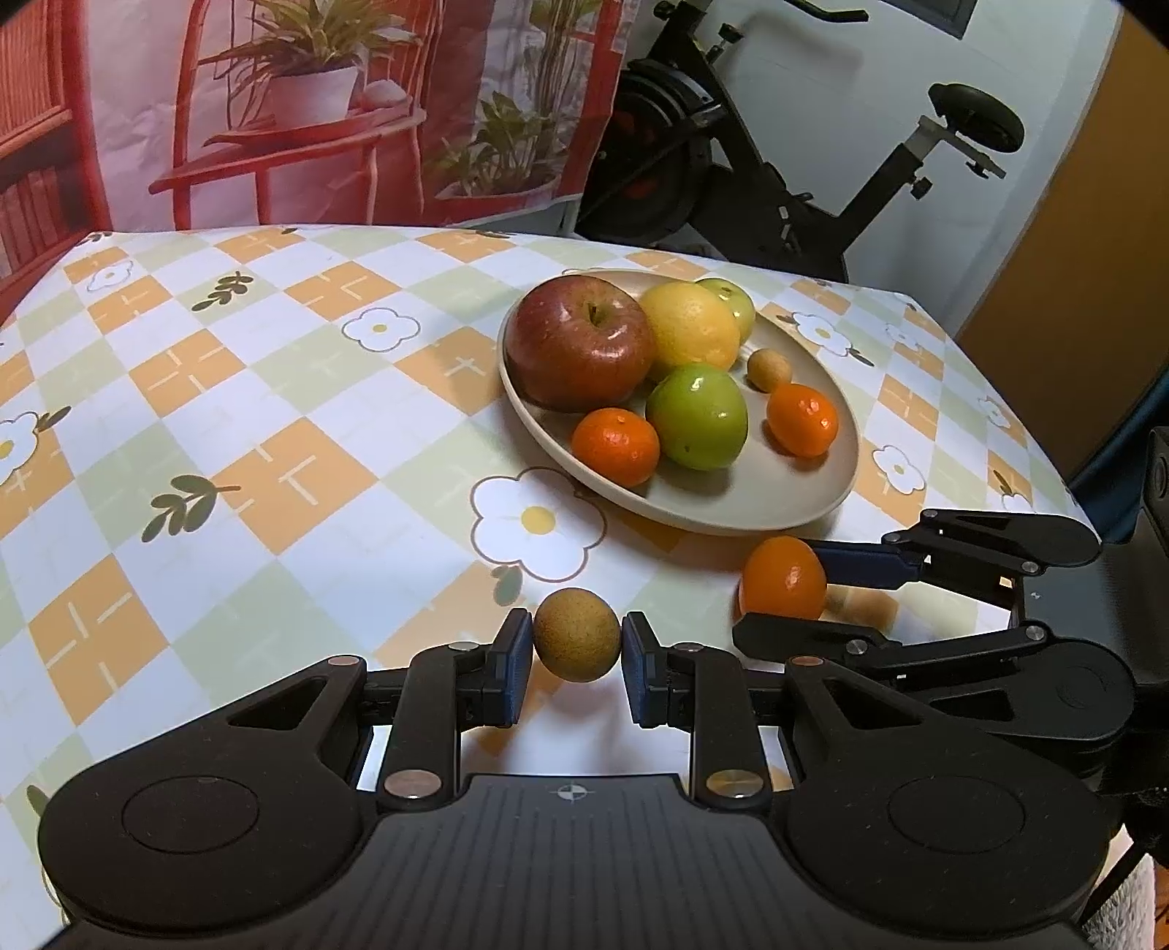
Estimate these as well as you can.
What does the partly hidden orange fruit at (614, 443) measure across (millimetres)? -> 37 millimetres.
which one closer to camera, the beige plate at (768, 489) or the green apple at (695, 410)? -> The green apple.
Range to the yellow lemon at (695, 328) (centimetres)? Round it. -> 25 centimetres.
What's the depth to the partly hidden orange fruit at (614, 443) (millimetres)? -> 219 millimetres.
